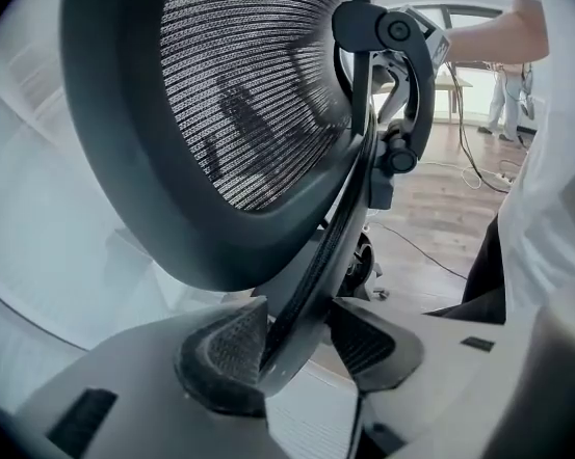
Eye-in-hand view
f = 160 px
Can you estimate how far the point at (406,236) is from the point at (430,160)? Use centimeters. Leave out the unit.
111.5
Where along the depth axis is the point at (424,227), counting from the camera? Use centimeters. Leave out the unit.
96.6
How much distance separates the camera from the point at (428,159)? Use centimeters. Leave out the unit.
128.1
